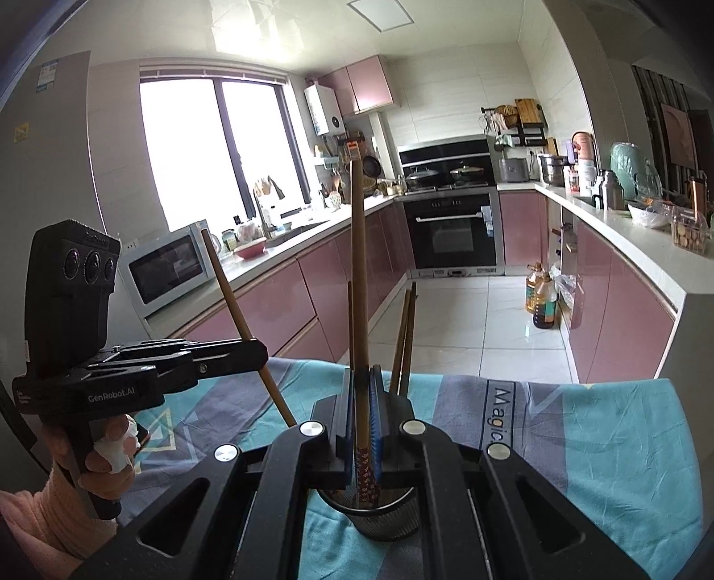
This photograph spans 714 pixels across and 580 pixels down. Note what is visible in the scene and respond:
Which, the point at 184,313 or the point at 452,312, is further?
the point at 452,312

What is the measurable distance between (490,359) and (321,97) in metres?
2.467

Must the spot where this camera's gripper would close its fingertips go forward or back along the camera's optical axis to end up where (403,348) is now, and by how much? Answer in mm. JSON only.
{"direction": "forward", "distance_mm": 71}

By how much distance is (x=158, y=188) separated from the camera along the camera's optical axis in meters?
1.083

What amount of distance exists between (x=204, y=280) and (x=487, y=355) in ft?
4.639

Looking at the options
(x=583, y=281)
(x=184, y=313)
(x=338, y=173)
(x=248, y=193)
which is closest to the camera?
(x=184, y=313)

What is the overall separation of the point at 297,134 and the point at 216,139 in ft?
2.781

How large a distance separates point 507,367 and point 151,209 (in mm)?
1980

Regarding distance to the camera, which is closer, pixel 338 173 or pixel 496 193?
pixel 496 193

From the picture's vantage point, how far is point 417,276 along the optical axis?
2.458m

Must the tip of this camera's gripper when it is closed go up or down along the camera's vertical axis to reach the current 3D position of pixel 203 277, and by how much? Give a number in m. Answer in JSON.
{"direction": "up", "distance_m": 0.159}

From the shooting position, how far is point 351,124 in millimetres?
2369

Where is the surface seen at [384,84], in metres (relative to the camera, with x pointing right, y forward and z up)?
(0.234, 1.867, 2.044)

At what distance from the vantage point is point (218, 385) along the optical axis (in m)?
0.471

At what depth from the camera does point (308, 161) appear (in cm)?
210.6

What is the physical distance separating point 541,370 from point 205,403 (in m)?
1.410

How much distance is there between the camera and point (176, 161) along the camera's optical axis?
115.1 centimetres

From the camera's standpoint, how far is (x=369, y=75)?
1855mm

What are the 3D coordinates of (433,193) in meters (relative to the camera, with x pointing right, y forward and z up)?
(0.603, 2.018, 0.931)

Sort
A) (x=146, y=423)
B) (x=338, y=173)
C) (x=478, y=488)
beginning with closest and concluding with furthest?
1. (x=478, y=488)
2. (x=146, y=423)
3. (x=338, y=173)

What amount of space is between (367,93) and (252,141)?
46.99 inches

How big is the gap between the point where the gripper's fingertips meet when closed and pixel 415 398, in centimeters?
23.2

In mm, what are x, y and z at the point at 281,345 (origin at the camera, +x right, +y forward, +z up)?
(-321, 1111, -153)

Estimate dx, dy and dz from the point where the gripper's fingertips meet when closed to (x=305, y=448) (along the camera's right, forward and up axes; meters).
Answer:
(-0.016, -0.059, -0.003)

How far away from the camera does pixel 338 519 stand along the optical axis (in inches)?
8.52

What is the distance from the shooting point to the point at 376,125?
2.289m
